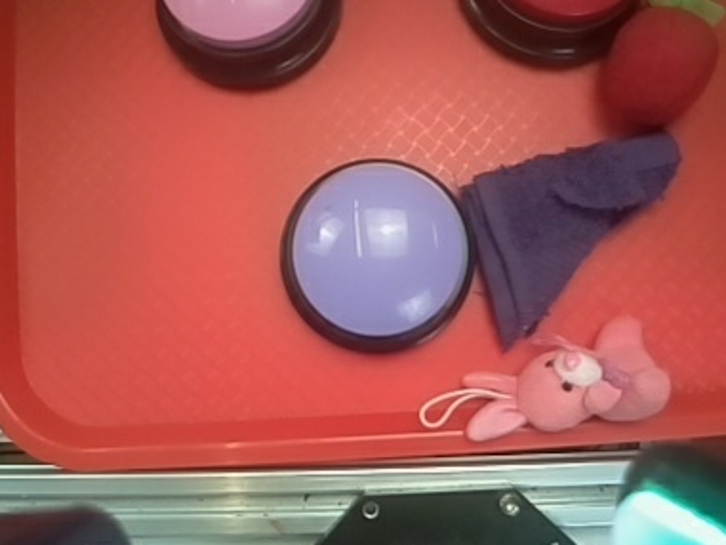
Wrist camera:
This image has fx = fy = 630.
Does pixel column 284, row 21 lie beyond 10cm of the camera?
yes

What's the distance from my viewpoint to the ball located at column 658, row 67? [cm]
26.5cm

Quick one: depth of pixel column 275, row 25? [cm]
28.0cm

